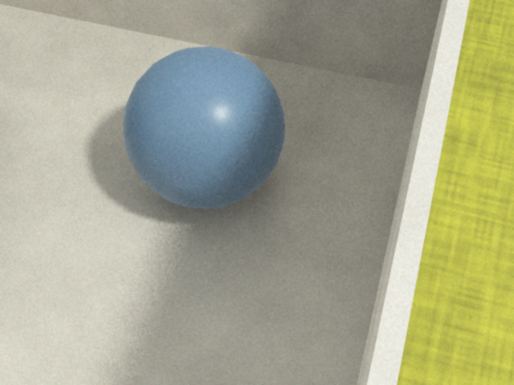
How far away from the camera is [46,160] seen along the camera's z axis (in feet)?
1.348

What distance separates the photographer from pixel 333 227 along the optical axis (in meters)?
0.392

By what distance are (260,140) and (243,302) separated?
0.066m

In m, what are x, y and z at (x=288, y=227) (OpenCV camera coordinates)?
(0.013, 0.015, 0.391)

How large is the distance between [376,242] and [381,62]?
0.095 m

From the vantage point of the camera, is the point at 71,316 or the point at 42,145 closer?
the point at 71,316

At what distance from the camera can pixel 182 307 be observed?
0.367 meters

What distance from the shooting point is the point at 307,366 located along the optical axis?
353 millimetres

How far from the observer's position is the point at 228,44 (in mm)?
451

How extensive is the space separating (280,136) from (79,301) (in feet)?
0.342

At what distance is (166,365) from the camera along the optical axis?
352 millimetres

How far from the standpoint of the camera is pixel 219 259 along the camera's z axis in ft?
1.251

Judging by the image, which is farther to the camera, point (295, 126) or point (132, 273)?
point (295, 126)

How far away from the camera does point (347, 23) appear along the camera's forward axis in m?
0.421

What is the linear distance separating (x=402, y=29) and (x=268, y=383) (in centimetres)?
17.2

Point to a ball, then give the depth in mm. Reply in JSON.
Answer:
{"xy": [204, 127], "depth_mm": 347}

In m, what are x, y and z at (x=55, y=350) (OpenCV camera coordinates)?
(-0.078, 0.061, 0.355)

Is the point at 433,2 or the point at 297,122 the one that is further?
the point at 297,122
